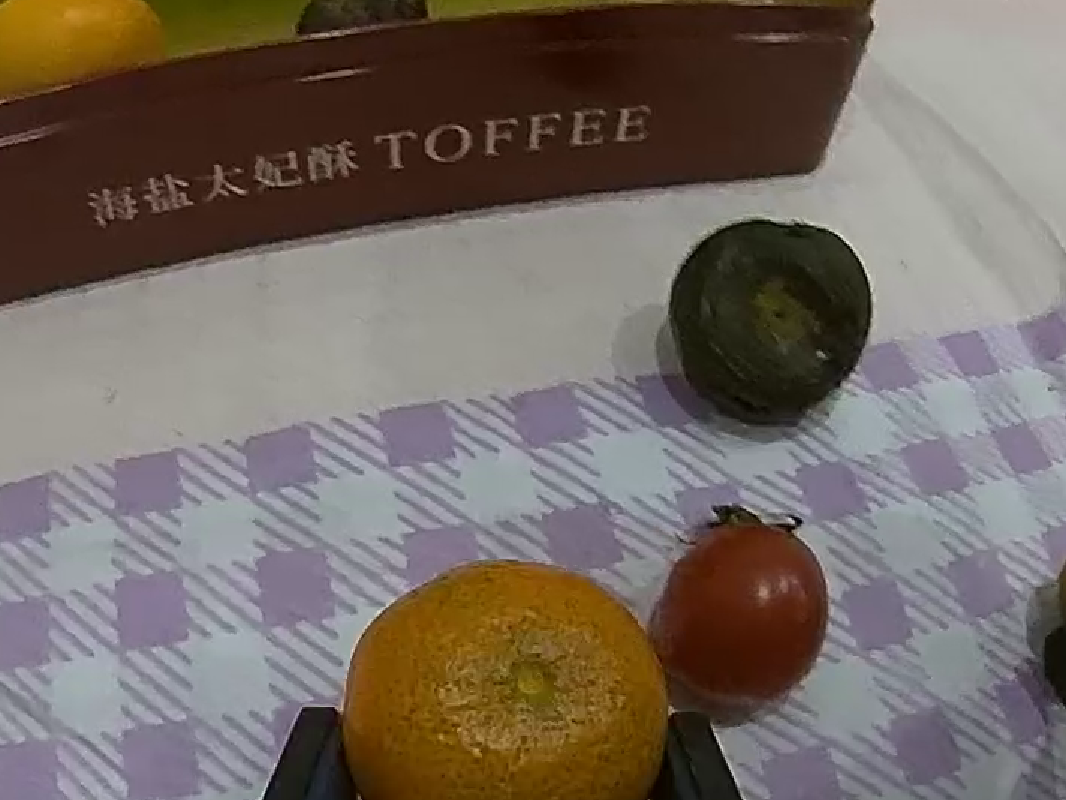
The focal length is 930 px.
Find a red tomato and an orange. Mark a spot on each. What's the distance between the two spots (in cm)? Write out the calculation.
Red tomato: at (738, 626), depth ≈ 13.5 cm
Orange: at (506, 694), depth ≈ 10.6 cm
Gap in the image plane ≈ 3.5 cm
Depth gap = 13.5 − 10.6 = 2.9 cm
Total distance = √(gap in the image plane² + depth gap²) = √(3.5² + 2.9²) = 4.5 cm
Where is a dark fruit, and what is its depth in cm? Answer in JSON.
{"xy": [773, 307], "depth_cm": 16.5}
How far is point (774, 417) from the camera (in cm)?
17.9
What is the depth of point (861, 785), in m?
0.144
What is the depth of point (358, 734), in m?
0.110
